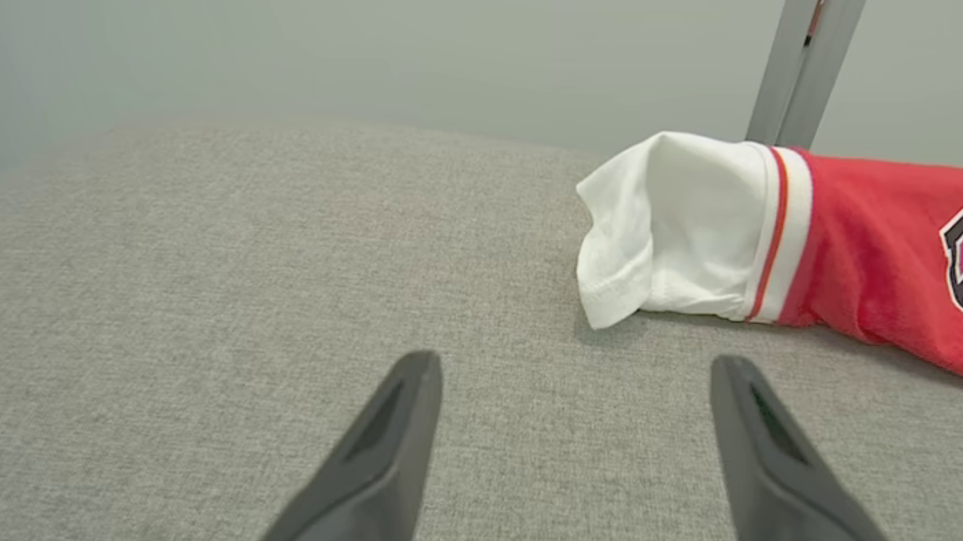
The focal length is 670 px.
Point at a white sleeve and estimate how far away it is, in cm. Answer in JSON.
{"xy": [693, 199], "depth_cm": 25.9}
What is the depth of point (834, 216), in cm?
25.4
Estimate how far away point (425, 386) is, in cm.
9.7
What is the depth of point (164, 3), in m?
0.690
